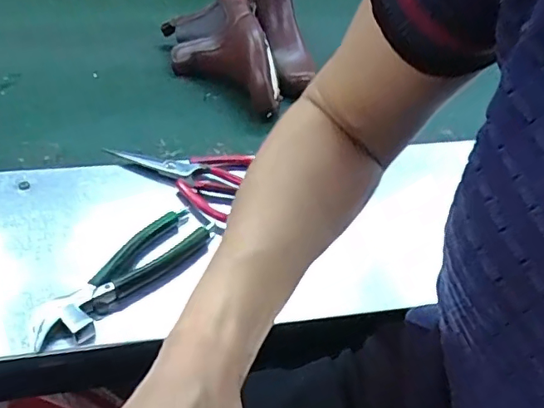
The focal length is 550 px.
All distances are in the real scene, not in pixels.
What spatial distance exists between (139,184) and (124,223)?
0.143 feet

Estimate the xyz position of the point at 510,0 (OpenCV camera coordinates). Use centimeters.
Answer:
(8.9, -7.6, 22.3)

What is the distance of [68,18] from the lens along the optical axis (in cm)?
89.5

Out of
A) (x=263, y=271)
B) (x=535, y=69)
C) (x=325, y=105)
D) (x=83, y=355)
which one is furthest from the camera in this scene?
(x=83, y=355)

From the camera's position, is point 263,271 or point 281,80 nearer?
point 263,271

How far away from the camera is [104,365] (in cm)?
41.3

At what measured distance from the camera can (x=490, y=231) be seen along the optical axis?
21.3 centimetres

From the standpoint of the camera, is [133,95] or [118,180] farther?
[133,95]

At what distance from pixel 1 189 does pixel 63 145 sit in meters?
0.13

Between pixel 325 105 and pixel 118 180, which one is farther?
pixel 118 180

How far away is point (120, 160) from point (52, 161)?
11.2 cm

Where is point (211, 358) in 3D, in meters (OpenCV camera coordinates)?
(-0.025, 0.063, 0.216)

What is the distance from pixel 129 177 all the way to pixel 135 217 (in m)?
0.04

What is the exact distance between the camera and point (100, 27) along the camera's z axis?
0.91m

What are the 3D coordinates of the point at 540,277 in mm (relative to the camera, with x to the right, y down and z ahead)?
(91, 26, 196)

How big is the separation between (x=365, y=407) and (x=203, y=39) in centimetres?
57.8

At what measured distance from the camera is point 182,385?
207mm

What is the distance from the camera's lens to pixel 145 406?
0.20m

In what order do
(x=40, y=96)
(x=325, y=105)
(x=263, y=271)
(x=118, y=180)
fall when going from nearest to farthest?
1. (x=263, y=271)
2. (x=325, y=105)
3. (x=118, y=180)
4. (x=40, y=96)

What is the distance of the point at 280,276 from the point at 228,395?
7.5 centimetres

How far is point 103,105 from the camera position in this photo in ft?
2.31

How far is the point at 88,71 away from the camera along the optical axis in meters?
0.77

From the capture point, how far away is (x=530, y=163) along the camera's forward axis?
201 mm
